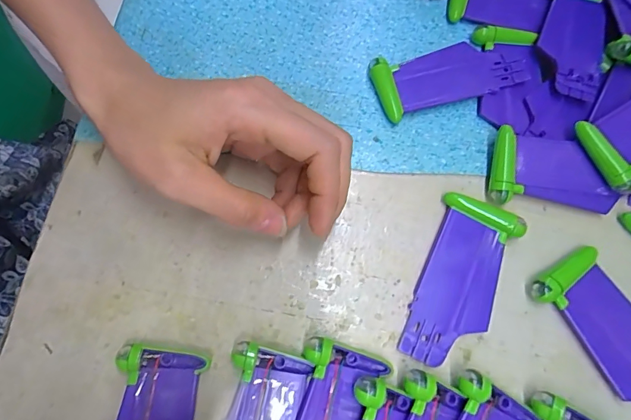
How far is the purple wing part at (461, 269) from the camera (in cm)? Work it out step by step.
Endpoints: (485, 201), (432, 367)
True size: about 9.2 cm
Size in pixels = sqrt((485 - 432)^2 + (367 - 201)^2) = 174 px
Focal length: about 400 px
Depth = focal length * true size / size in pixels = 400 * 9.2 / 174 = 21.1 cm
